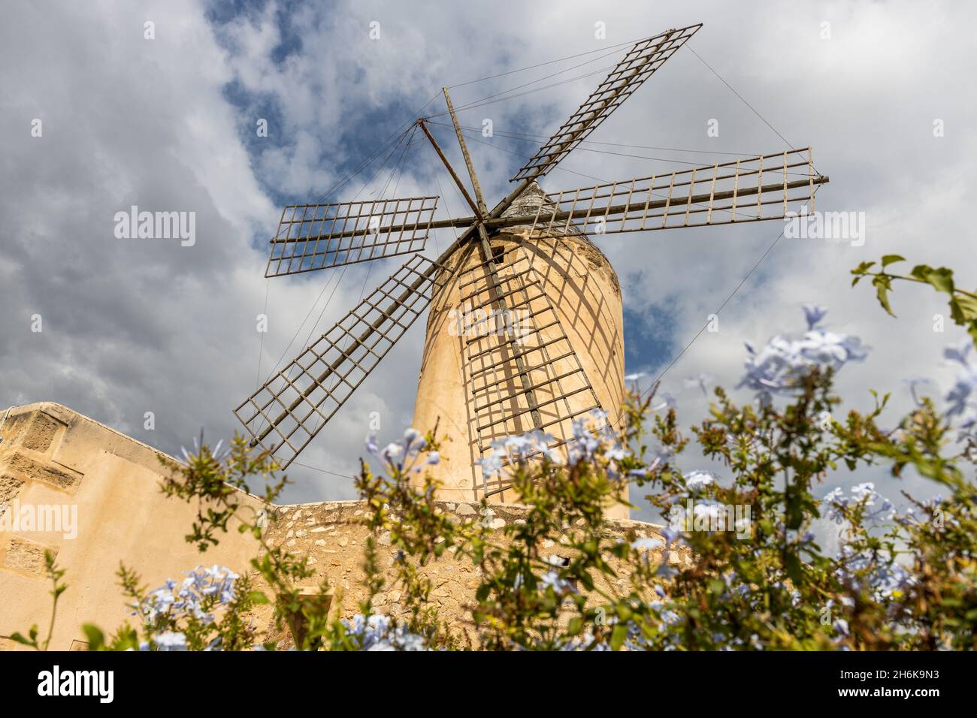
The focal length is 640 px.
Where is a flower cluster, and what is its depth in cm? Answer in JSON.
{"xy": [797, 357], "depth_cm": 49.9}
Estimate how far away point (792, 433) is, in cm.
51.7
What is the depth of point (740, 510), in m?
0.579
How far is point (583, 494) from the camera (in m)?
0.546
